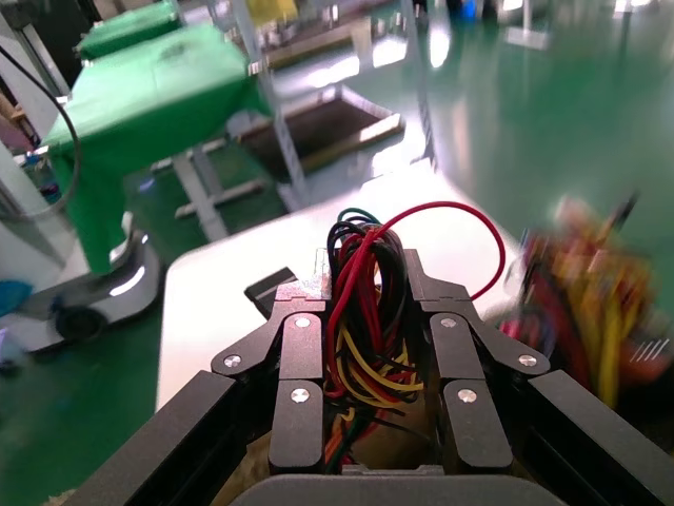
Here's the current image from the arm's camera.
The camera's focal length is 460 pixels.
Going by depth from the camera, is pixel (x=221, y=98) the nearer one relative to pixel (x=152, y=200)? Yes
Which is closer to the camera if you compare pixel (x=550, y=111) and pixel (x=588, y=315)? Pixel (x=588, y=315)
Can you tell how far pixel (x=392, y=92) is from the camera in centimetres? Roughly 338 cm
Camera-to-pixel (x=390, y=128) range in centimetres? Roughly 172 cm
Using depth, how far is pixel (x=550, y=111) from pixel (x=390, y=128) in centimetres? Roughly 145 cm
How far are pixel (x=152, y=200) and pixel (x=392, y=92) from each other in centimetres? Roughly 185 cm
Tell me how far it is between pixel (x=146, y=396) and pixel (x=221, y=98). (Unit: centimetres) Roughly 106 cm
